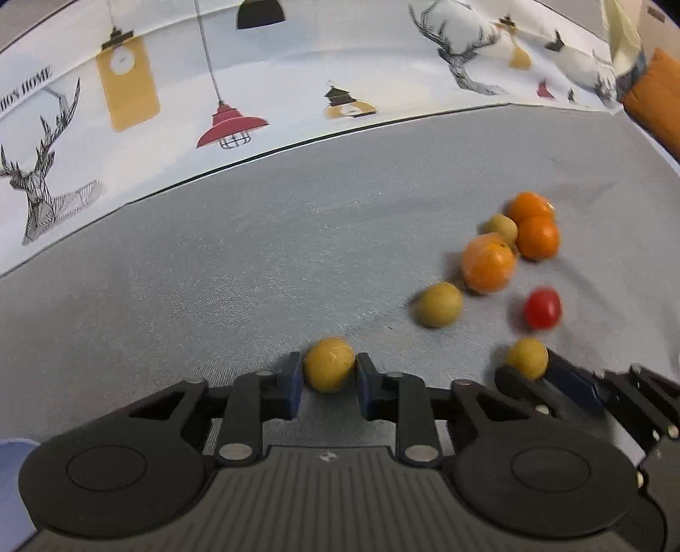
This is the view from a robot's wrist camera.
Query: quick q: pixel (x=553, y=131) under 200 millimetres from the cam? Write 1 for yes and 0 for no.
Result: 0
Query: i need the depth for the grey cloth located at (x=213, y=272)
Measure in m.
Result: around 0.205 metres
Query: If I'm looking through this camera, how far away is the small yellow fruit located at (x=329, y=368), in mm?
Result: around 144 millimetres
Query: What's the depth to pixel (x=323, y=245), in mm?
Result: around 219 millimetres
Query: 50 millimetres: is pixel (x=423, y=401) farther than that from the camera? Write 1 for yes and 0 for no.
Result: 1
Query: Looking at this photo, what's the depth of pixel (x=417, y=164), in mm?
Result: around 277 millimetres
